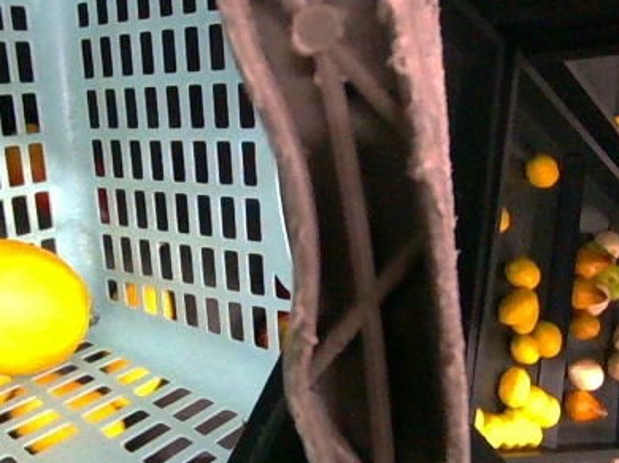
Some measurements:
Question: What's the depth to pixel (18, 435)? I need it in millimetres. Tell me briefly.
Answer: Along the camera's viewing axis, pixel (18, 435) is 278 millimetres out.

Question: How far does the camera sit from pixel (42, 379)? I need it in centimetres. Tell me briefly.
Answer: Pixel (42, 379) is at a depth of 31.6 centimetres.

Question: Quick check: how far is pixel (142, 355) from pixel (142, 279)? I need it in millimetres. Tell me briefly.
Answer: The straight-line distance between pixel (142, 355) and pixel (142, 279) is 41 millimetres.

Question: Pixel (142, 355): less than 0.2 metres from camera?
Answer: no

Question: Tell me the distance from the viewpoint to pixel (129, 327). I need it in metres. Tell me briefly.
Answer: Pixel (129, 327) has a depth from the camera of 0.344 metres.

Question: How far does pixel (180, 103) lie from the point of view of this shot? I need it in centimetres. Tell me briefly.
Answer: Seen from the camera, pixel (180, 103) lies at a depth of 28.9 centimetres.

